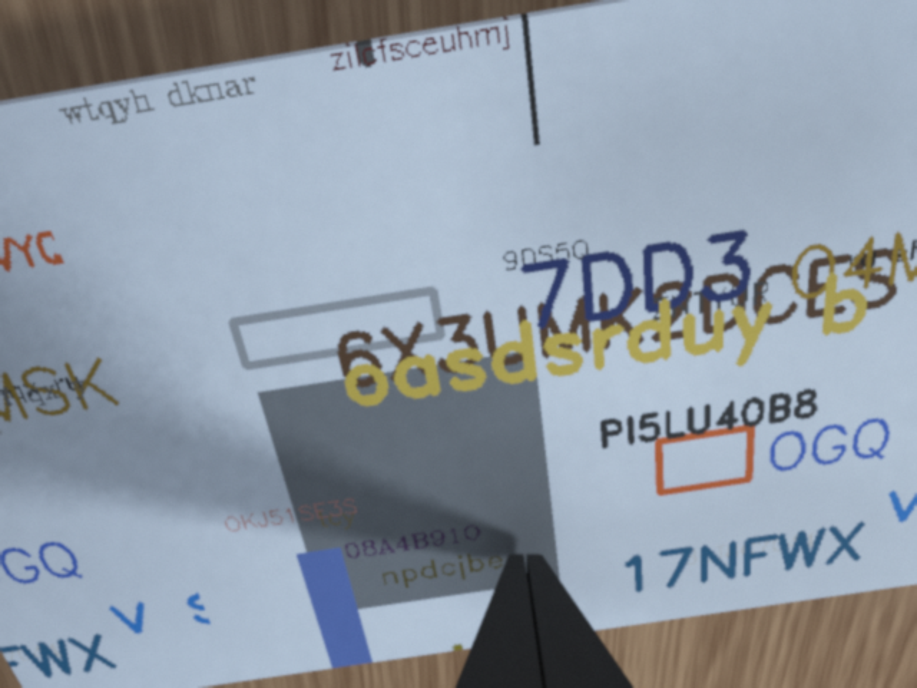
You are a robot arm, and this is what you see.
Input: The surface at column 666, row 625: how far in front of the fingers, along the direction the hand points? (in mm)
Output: 33 mm more.
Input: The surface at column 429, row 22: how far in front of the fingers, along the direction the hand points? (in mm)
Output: 19 mm more.
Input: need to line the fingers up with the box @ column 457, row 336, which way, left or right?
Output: Looks like left.
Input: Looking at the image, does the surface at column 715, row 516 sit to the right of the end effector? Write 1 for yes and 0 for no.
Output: 1
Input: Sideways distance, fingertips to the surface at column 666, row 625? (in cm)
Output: About 4.8 cm to the right, I think.
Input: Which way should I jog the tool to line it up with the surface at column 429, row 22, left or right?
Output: The surface at column 429, row 22? left.
